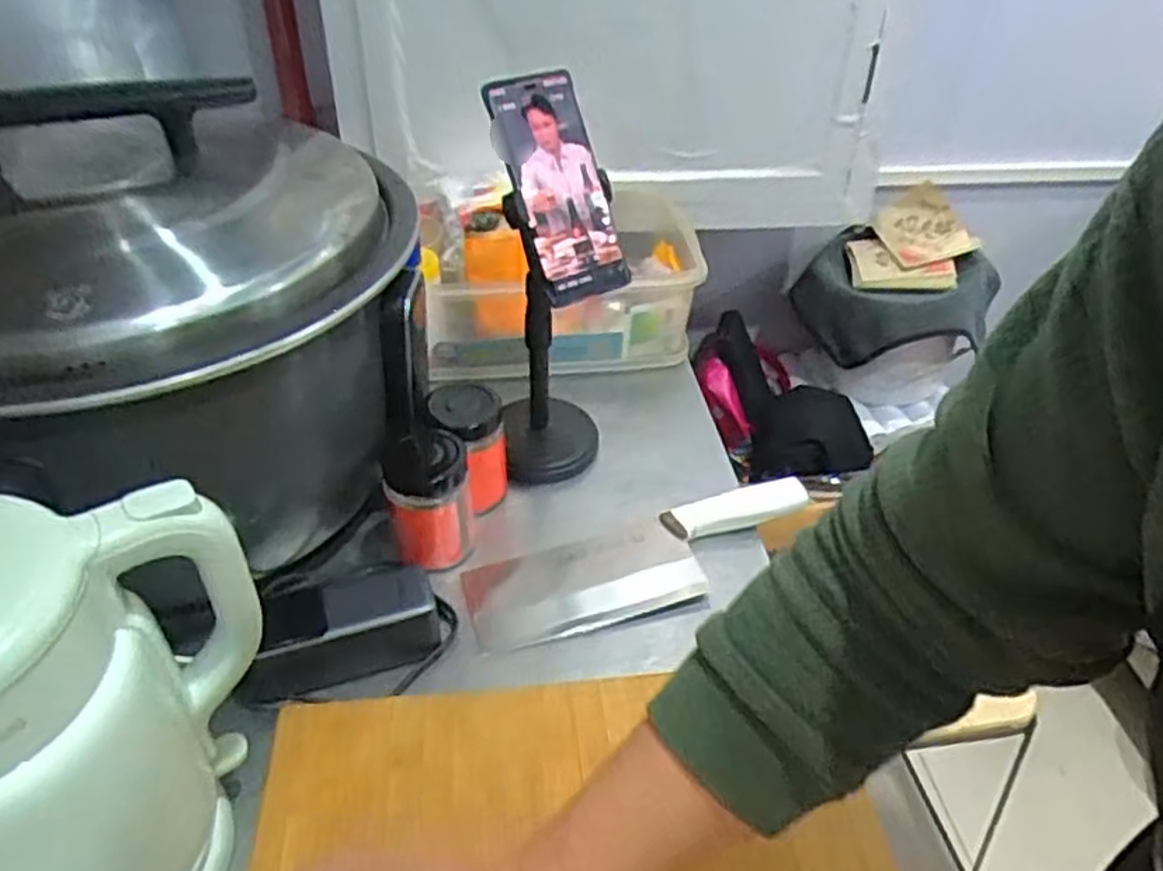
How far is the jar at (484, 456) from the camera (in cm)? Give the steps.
Edge pixels: (444, 383), (497, 506)
Actual size ≈ 11.5 cm
Apparent size = √((497 - 444)² + (506 - 383)²) = 134 px
Focal length ≈ 850 px
Depth = focal length · actual size / apparent size = 850 · 11.5 / 134 = 72.9 cm
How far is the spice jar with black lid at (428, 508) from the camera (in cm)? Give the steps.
Edge pixels: (420, 428), (434, 571)
Actual size ≈ 11.5 cm
Apparent size = √((434 - 420)² + (571 - 428)²) = 144 px
Depth = focal length · actual size / apparent size = 850 · 11.5 / 144 = 67.9 cm
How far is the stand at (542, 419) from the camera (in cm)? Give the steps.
Edge pixels: (515, 196), (536, 486)
Actual size ≈ 24.7 cm
Apparent size = √((536 - 515)² + (486 - 196)²) = 291 px
Depth = focal length · actual size / apparent size = 850 · 24.7 / 291 = 72.1 cm
